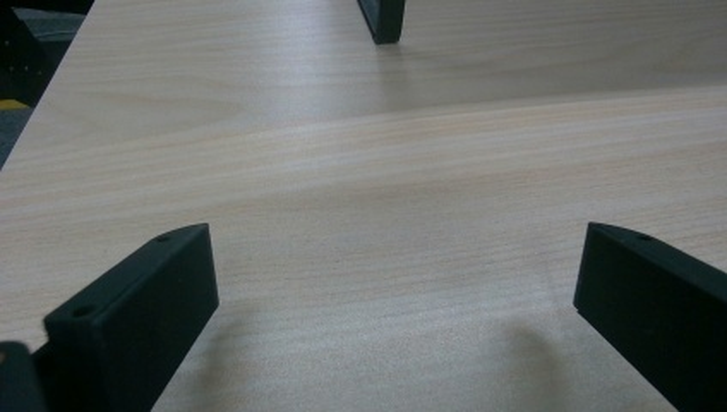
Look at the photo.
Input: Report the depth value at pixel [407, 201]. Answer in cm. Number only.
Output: 13
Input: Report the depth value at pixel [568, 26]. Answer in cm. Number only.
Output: 21
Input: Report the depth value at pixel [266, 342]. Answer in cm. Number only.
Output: 10
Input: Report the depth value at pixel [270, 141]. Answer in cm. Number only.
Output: 14
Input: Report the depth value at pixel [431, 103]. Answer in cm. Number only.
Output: 16
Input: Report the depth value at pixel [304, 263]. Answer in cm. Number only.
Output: 11
